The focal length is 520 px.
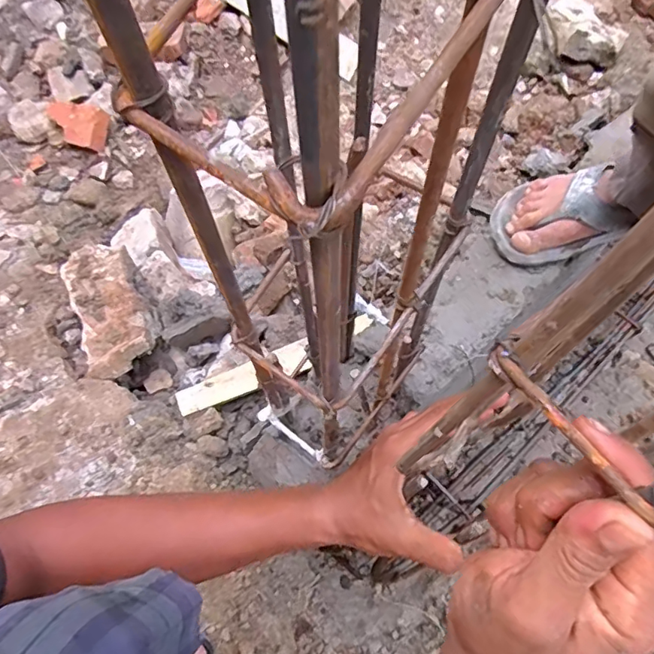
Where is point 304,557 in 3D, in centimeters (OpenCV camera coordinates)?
(-3.2, 33.4, 75.3)

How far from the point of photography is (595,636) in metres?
0.209

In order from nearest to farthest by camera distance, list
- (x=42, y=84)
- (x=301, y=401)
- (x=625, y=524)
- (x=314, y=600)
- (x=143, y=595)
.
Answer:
(x=625, y=524)
(x=143, y=595)
(x=301, y=401)
(x=314, y=600)
(x=42, y=84)

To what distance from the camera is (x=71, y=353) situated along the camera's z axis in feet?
2.841

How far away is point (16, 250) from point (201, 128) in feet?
1.321

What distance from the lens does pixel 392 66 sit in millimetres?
1075

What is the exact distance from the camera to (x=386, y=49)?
1.095 metres

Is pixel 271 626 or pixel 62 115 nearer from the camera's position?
pixel 271 626

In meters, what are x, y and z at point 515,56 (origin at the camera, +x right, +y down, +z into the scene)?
(0.072, -0.104, 0.200)

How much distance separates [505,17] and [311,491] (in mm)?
1081

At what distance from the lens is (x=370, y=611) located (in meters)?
0.747

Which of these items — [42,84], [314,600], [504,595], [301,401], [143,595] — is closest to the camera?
[504,595]

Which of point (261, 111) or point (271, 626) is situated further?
point (261, 111)

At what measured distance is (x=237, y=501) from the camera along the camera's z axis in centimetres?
41.4

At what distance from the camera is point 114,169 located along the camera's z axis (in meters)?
0.972

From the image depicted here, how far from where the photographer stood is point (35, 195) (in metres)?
0.941

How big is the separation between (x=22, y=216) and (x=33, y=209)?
2.3cm

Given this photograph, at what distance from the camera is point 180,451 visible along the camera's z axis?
713 mm

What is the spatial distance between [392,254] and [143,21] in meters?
0.689

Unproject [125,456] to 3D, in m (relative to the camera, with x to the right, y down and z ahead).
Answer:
(-0.272, 0.175, 0.702)

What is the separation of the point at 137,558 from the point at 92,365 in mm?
467

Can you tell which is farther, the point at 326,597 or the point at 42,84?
the point at 42,84

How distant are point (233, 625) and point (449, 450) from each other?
0.425 metres
